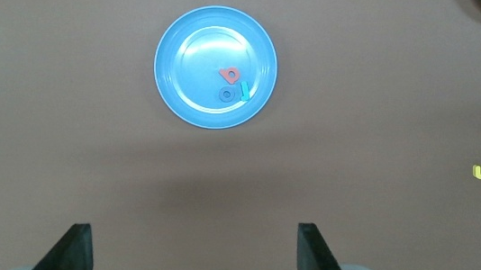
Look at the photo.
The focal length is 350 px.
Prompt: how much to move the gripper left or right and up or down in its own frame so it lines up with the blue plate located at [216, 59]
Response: In the gripper frame, pointing the fingers straight at the blue plate located at [216, 59] calls for a shift of 0.7 centimeters right and 9.1 centimeters up.

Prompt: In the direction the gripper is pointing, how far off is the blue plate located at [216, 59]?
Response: The blue plate located at [216, 59] is 42.5 centimeters ahead.

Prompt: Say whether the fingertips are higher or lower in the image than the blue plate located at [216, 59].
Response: The fingertips are lower in the image.

